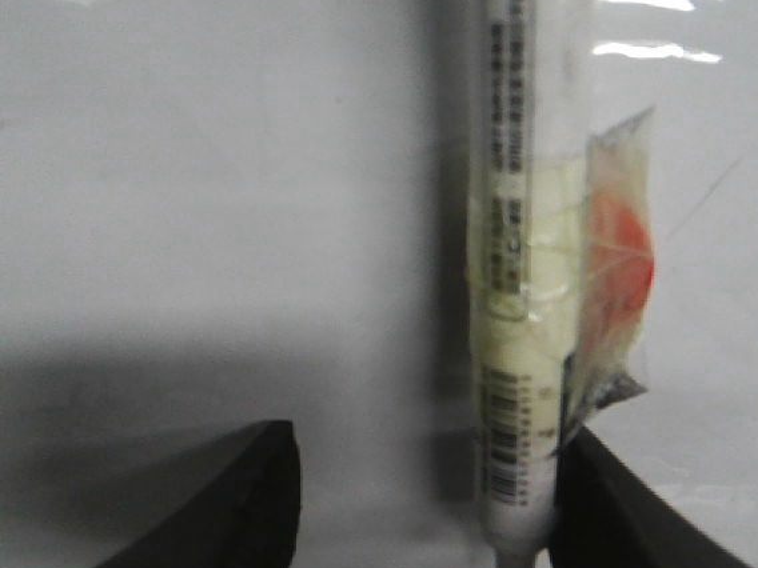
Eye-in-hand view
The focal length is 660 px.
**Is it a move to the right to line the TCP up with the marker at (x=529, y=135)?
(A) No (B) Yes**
(B)

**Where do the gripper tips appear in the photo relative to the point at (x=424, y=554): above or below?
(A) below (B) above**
(B)

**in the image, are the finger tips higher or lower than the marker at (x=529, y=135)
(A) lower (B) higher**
(A)

